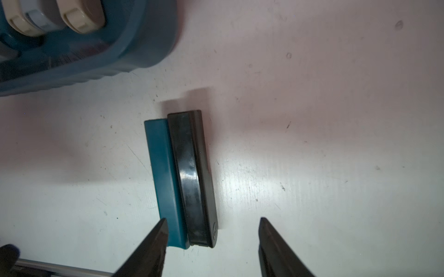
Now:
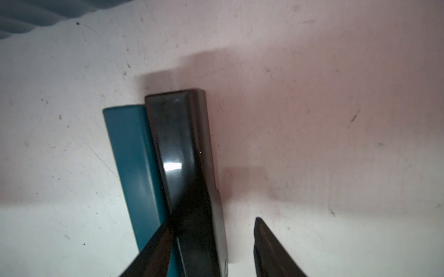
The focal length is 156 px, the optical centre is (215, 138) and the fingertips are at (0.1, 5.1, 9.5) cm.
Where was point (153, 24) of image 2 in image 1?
[171, 73]
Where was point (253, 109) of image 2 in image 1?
[230, 121]
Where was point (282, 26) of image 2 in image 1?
[243, 75]
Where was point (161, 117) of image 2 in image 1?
[176, 126]
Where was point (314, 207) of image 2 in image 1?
[272, 184]
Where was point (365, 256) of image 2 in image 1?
[308, 219]
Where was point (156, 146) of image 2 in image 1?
[173, 146]
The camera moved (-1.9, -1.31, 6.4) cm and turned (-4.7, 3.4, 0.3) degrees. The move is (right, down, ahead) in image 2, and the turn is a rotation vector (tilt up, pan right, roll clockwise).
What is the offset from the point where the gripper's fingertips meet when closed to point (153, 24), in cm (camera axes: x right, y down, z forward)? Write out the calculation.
Match in image 1: (171, 73)
Lens distortion: small
With the camera's turn undone = (171, 73) rotated by (4.7, -3.4, -0.3) degrees = (158, 56)
Disparity in y = 56 − 24 = 32 px
Pixels from centre = 56 − 138 = -82 px
Depth = (focal length × move down − pixels from centre × move ahead) ÷ disparity = (156 × (-1.31) − (-82) × 6.4) ÷ 32 = (-204.36 − (-524.8)) ÷ 32 = 320.44 ÷ 32 = 10.0 cm
Right of the camera ≈ -4.0 cm
Down from the camera ≈ -6.8 cm
From the fingertips = (right, down, depth) − fingertips = (-4.0, -6.8, 10.0) − (0.1, 5.1, 9.5) = (-4.1, -11.9, 0.5) cm
If I closed now, would that point be between the fingertips? no
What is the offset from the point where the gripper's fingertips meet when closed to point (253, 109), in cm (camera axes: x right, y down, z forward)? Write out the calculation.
Match in image 1: (230, 121)
Lens distortion: small
With the camera's turn undone = (230, 121) rotated by (4.7, -3.4, -0.3) degrees = (221, 108)
Disparity in x = 221 − 253 = -32 px
Pixels from centre = 221 − 215 = 6 px
Depth = (focal length × move right − pixels from centre × move ahead) ÷ disparity = (156 × (-1.9) − 6 × 6.4) ÷ (-32) = (-296.4 − 38.4) ÷ (-32) = -334.8 ÷ (-32) = 10.5 cm
Right of the camera ≈ 2.6 cm
Down from the camera ≈ -1.8 cm
From the fingertips = (right, down, depth) − fingertips = (2.6, -1.8, 10.5) − (0.1, 5.1, 9.5) = (2.5, -6.9, 1.0) cm
If I closed now, would that point be between the fingertips? no
